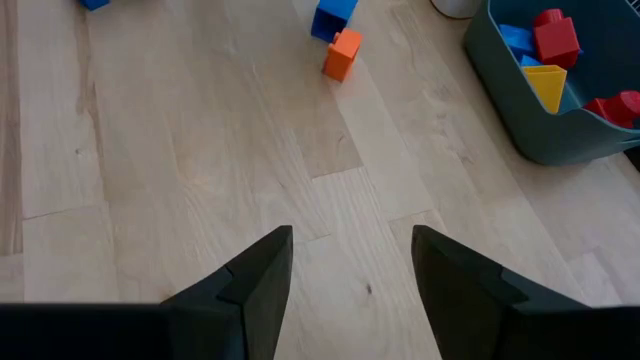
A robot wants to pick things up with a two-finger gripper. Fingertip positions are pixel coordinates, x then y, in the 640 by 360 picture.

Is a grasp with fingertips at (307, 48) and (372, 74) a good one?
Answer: Yes

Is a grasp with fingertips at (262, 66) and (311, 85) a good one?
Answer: No

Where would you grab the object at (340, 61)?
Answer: [[317, 52], [361, 73]]

